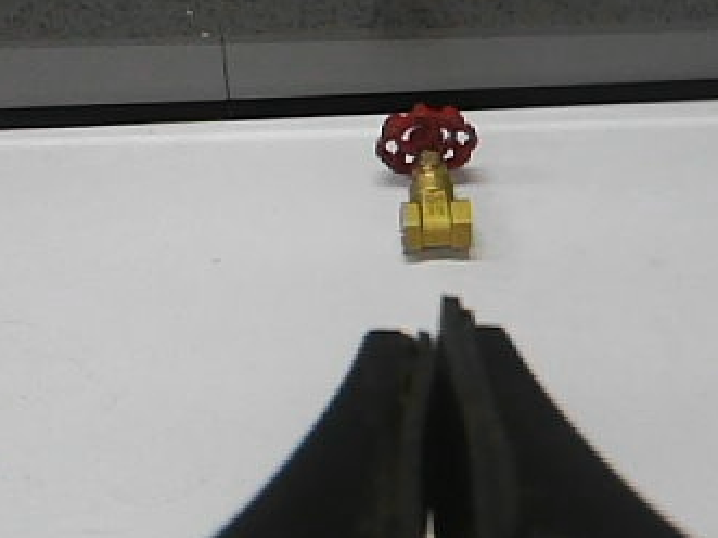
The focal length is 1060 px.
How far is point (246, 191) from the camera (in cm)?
55.2
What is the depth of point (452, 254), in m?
0.515
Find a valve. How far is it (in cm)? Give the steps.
Pixel: (426, 142)
Endpoints: (426, 105), (426, 250)
Span in pixels = 250 - 105 = 145 px
Physical span ≈ 7.5 cm
Depth = focal length × physical span / span in pixels = 1060 × 7.5 / 145 = 54.8 cm
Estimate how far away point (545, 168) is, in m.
0.571
